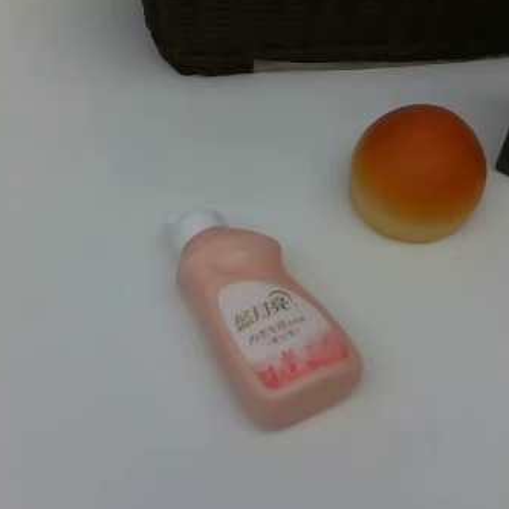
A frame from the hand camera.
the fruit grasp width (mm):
66
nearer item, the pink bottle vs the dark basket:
pink bottle
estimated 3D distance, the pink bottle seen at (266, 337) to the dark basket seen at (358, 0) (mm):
210
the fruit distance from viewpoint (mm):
448
